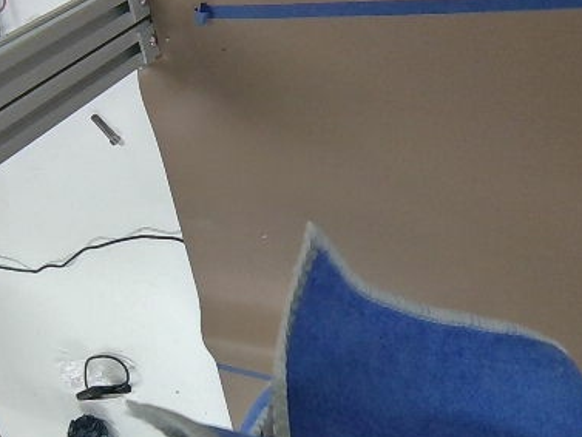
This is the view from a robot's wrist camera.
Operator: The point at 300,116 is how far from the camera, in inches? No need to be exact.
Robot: approx. 22 inches
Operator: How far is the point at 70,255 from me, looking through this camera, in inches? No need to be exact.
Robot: approx. 38 inches
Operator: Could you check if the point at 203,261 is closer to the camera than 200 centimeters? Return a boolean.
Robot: true
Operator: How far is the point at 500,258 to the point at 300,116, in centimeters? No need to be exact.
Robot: approx. 19 centimeters
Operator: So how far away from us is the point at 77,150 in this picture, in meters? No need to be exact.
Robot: approx. 0.85 meters
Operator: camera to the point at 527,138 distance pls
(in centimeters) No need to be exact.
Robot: approx. 50 centimeters
